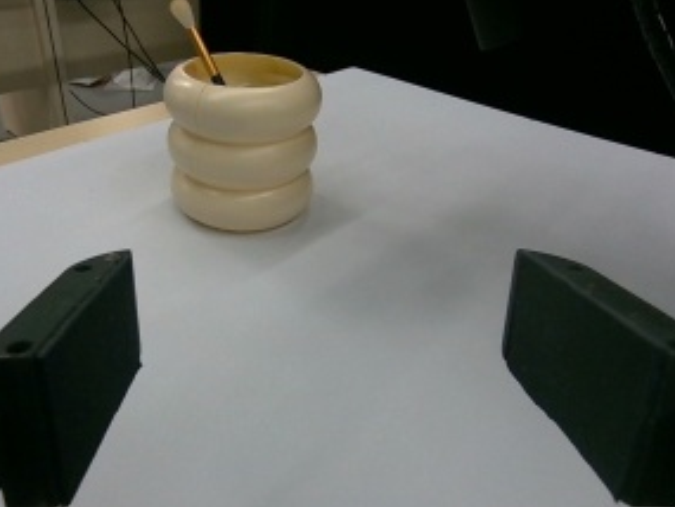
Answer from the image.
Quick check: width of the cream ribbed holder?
Close to 9.6 cm.

